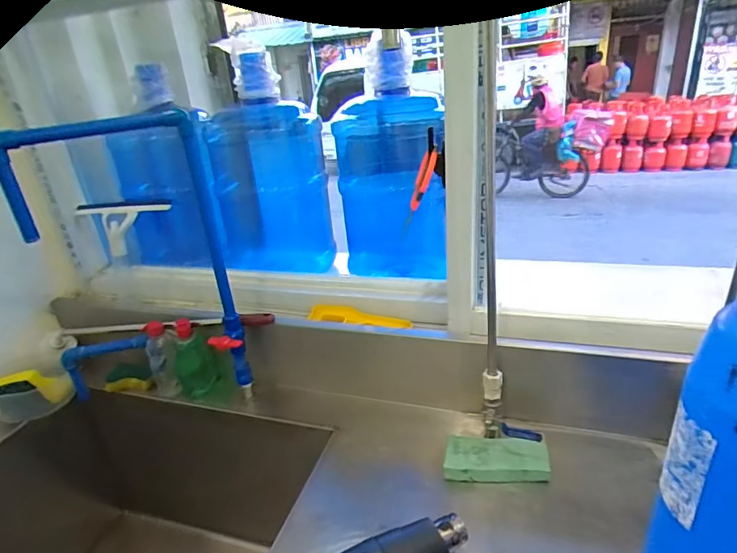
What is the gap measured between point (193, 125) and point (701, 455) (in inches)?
38.65

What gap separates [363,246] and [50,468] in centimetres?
78.4

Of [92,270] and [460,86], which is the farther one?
[92,270]

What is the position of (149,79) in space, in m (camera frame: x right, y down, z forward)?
(-0.480, -0.432, 1.020)

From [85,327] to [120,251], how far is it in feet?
0.63

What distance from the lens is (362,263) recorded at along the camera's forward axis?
3.494 ft

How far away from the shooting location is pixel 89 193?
1.07m

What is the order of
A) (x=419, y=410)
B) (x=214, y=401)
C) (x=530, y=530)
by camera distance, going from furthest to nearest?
(x=214, y=401), (x=419, y=410), (x=530, y=530)

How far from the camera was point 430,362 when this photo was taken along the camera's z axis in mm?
830

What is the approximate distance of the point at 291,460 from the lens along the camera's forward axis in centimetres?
144.7

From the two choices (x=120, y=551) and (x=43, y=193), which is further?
(x=120, y=551)

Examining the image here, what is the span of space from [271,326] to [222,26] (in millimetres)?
853

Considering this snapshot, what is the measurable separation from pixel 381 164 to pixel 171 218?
0.53 meters

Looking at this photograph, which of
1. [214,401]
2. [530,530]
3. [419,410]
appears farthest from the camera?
[214,401]

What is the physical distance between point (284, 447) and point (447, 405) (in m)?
0.77

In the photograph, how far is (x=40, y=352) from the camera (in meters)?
0.94

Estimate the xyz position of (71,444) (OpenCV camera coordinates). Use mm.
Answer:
(-614, 347, 960)

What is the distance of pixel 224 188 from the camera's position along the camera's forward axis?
42.57 inches

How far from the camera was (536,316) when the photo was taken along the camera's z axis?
750 millimetres

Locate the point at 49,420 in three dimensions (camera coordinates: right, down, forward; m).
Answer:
(-0.623, 0.280, 0.907)

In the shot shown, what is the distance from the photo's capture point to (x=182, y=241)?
3.837ft

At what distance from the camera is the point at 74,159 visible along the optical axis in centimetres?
103.1
